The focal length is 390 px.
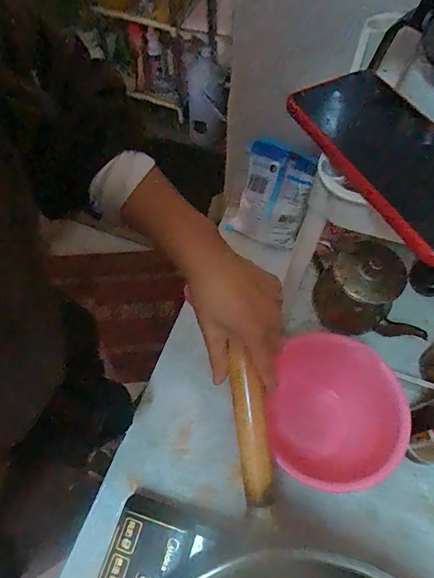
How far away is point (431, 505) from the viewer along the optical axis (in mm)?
437

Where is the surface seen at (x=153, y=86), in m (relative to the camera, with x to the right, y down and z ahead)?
(-0.084, -0.268, 0.519)

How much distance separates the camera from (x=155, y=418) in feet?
1.578

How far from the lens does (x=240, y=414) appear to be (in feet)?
1.094

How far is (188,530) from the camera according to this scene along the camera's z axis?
38.0 cm

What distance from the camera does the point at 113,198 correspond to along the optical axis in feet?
1.100

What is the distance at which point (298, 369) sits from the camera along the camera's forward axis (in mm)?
457

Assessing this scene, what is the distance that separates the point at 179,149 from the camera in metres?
0.572

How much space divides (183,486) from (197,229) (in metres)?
0.301

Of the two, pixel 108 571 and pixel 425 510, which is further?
pixel 425 510

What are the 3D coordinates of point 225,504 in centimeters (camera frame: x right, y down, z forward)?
(1.0, 24.2, 44.0)

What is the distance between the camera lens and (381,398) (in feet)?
1.363

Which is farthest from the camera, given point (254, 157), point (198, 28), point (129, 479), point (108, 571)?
point (254, 157)

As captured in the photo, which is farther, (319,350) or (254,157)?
(254,157)

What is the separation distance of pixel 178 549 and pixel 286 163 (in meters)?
0.441

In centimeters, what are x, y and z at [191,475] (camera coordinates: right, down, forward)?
(-3.0, 21.8, 45.6)

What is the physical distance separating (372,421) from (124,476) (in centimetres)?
28.5

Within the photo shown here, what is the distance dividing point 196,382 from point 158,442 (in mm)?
84

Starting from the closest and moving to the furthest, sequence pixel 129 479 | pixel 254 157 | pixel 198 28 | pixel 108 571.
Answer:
pixel 108 571 → pixel 198 28 → pixel 129 479 → pixel 254 157

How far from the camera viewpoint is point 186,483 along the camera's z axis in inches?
17.77

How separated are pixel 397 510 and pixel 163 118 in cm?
57.3

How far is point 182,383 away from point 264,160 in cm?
30.6
